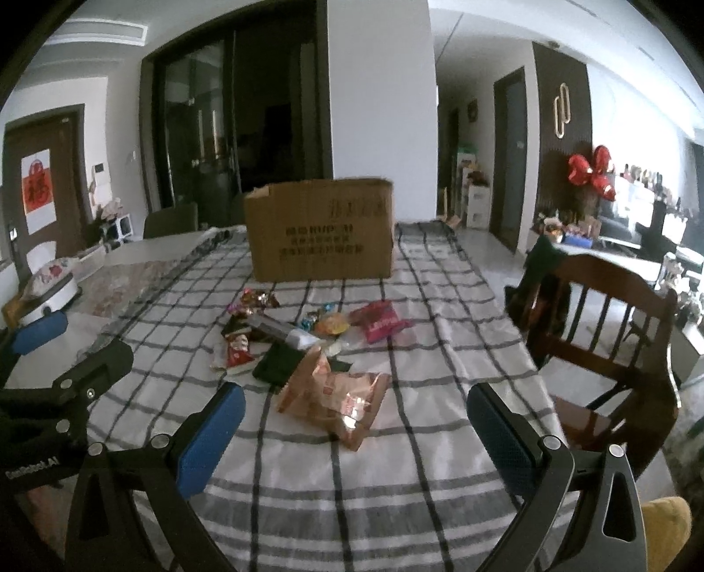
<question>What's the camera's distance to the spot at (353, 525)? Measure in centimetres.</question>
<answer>The spot at (353, 525) sits about 13.5 cm away.</answer>
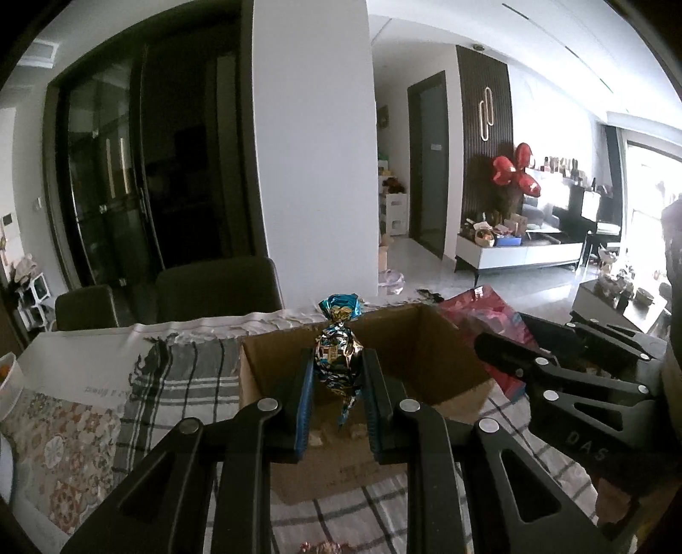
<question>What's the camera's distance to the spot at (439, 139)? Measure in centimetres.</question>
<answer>The spot at (439, 139) sits about 240.7 cm away.</answer>
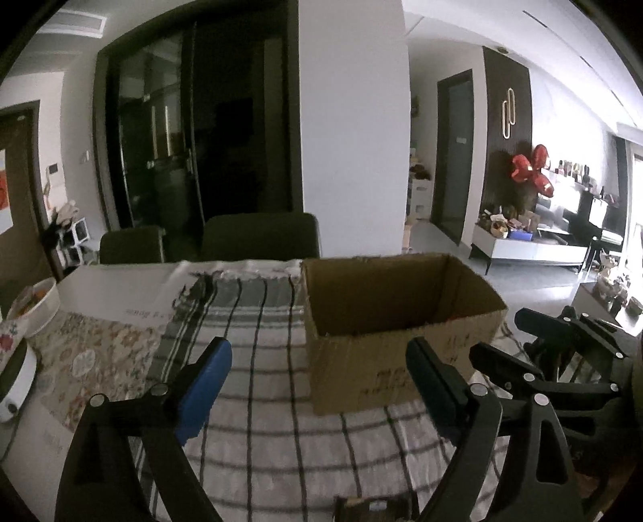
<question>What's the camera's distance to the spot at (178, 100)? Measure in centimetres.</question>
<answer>The spot at (178, 100) sits about 109.9 cm away.</answer>
